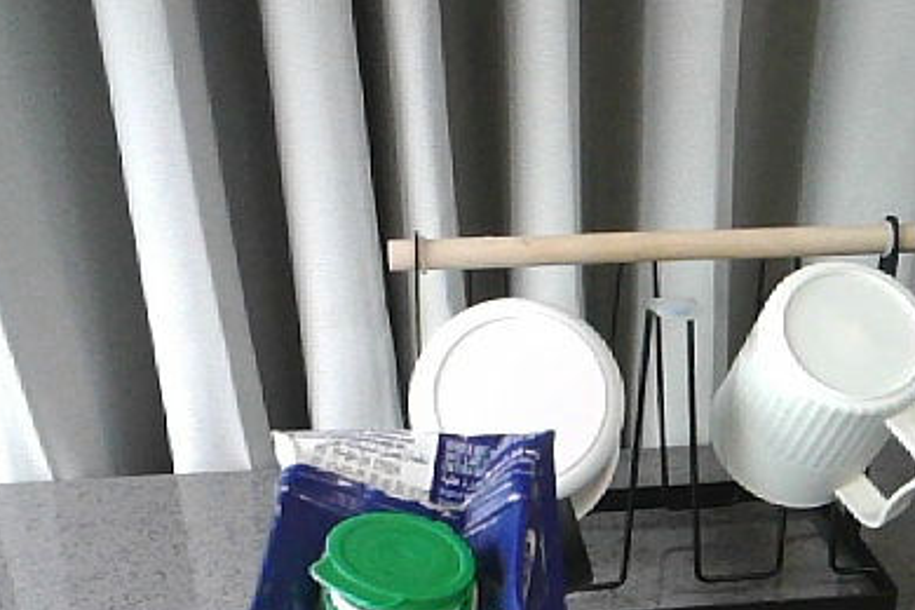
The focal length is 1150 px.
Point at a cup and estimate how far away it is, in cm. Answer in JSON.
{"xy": [836, 362], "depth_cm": 48.4}
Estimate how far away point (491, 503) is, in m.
0.25
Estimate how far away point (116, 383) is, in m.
0.71
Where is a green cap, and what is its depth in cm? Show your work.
Pixel: (392, 561)
Edges: (327, 550), (471, 579)
Apparent size = √((471 - 327)² + (579 - 550)²) = 147 px
Real size ≈ 2.9 cm
Distance from the camera = focal length × real size / apparent size = 1150 × 2.9 / 147 = 22.7 cm
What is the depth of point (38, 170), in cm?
63.9
